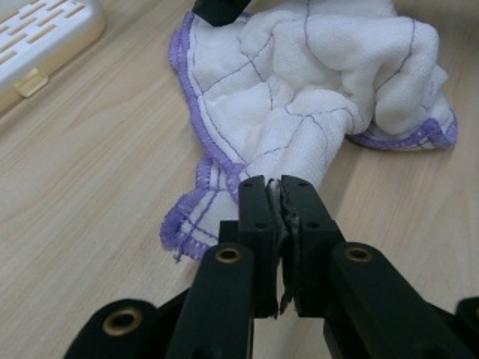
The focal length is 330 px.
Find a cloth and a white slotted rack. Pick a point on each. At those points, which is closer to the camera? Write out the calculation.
Cloth: pixel (316, 74), depth ~ 16.3 cm
White slotted rack: pixel (8, 41), depth ~ 20.4 cm
Depths: 16.3 < 20.4
Closer: cloth
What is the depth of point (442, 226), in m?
0.145
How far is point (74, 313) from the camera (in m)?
0.127
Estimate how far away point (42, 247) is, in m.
0.142
